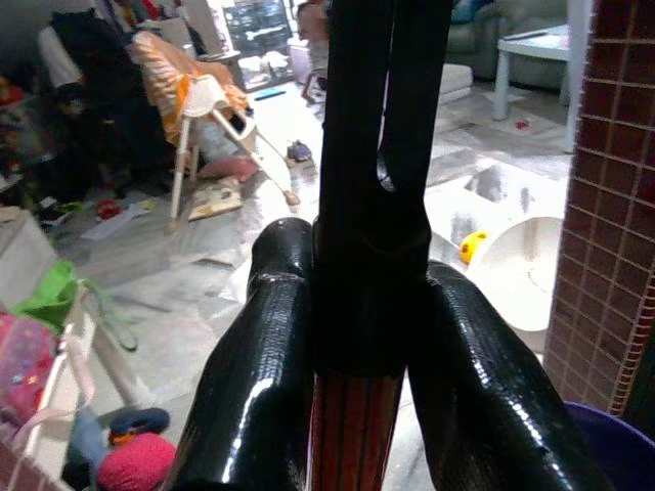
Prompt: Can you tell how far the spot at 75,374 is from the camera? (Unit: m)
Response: Around 0.798 metres.

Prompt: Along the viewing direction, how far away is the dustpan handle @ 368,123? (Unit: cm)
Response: The camera is 6.4 centimetres from the dustpan handle @ 368,123.

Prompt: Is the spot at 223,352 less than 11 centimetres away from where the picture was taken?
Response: yep

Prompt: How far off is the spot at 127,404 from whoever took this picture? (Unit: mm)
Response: I'd say 1086 millimetres.

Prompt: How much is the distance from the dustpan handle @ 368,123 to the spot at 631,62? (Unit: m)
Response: 0.607 metres or so.

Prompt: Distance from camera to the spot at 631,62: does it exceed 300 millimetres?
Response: yep

